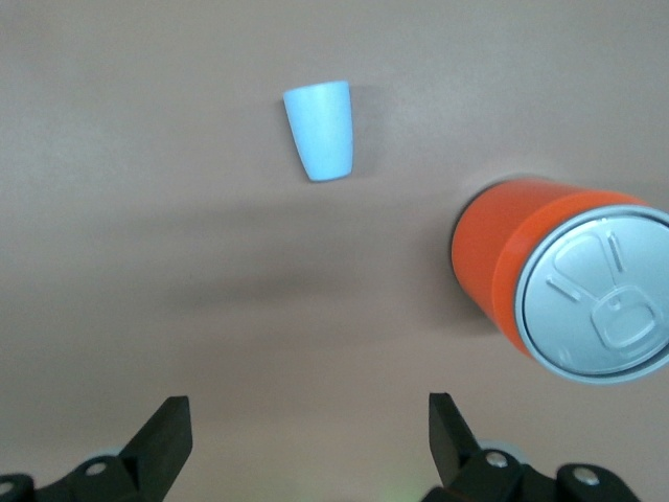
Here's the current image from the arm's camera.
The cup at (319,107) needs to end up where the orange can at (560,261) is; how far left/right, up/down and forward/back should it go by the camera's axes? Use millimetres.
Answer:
Right 211 mm, down 170 mm, back 106 mm.
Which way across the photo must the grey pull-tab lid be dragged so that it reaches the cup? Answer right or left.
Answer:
Left.
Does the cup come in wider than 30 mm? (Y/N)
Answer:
Y.
